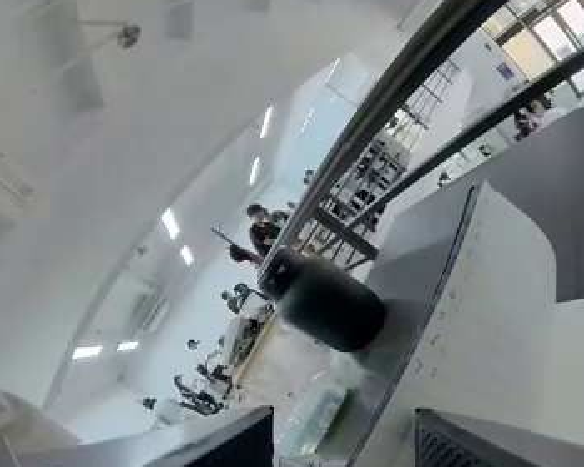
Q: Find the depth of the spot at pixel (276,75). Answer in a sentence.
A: The spot at pixel (276,75) is at a depth of 3.45 meters.
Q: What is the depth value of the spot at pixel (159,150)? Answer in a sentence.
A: The photo places the spot at pixel (159,150) at a depth of 2.66 meters.
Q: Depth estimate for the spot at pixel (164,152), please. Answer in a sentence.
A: Seen from the camera, the spot at pixel (164,152) lies at a depth of 2.67 meters.
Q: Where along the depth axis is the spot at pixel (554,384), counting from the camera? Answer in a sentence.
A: In camera coordinates, the spot at pixel (554,384) has a depth of 0.10 meters.
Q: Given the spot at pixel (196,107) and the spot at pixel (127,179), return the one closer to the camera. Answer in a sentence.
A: Out of the spot at pixel (196,107) and the spot at pixel (127,179), closest to the camera is the spot at pixel (127,179).
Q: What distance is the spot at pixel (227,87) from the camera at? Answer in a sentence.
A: The camera is separated from the spot at pixel (227,87) by 3.14 meters.
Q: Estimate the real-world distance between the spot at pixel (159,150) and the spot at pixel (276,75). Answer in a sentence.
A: In the real scene, the spot at pixel (159,150) and the spot at pixel (276,75) are separated by 1.90 meters, point to point.
